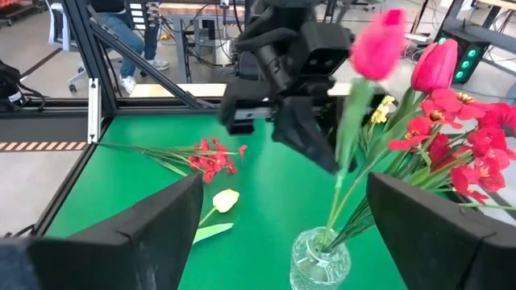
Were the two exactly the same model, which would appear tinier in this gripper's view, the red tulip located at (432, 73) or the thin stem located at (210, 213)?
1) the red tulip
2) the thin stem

2)

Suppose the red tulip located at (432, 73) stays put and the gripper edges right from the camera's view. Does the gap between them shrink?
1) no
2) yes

2)

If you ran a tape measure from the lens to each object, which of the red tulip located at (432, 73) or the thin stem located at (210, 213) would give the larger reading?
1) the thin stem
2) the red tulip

1)

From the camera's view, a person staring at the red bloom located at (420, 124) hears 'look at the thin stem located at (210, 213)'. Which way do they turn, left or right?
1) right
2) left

2)

